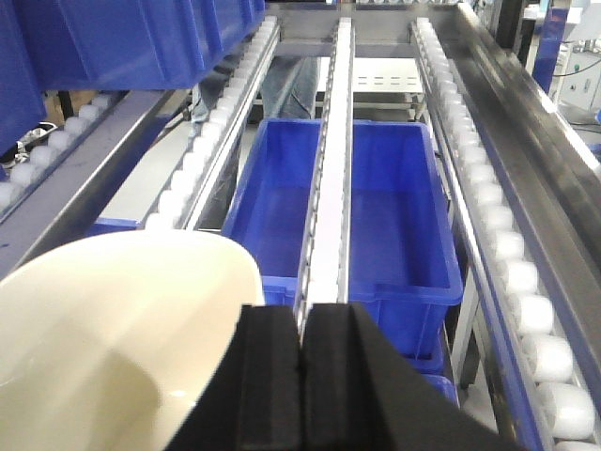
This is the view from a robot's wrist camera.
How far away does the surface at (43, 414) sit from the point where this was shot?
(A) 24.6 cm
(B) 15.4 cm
(A)
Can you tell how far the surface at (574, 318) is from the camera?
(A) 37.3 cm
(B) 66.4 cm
(A)
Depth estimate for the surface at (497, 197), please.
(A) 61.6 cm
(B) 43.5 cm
(B)
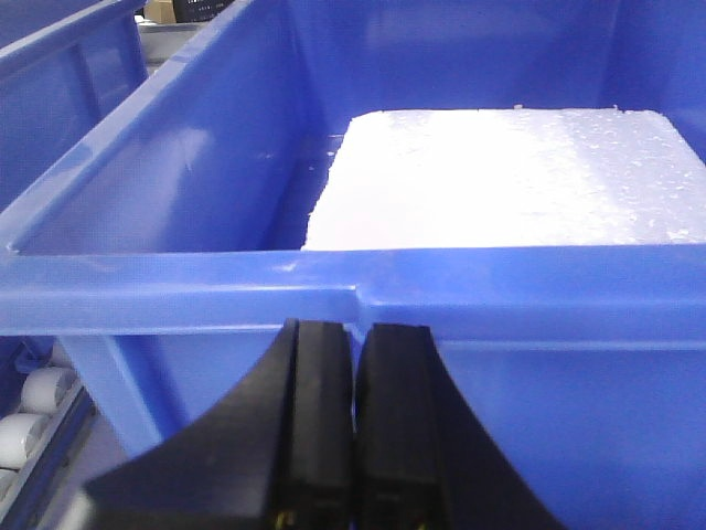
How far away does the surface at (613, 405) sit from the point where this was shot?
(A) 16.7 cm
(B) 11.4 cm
(A)
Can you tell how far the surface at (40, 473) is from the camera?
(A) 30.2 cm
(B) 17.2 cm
(A)
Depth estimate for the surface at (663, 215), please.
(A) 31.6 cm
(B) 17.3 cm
(A)
